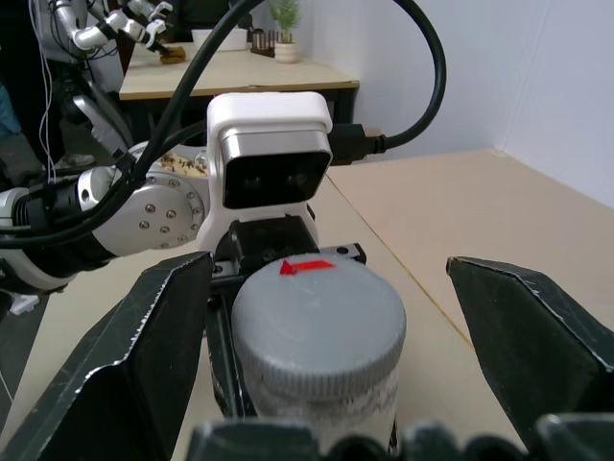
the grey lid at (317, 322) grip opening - 4 centimeters.
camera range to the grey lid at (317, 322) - 9 centimeters.
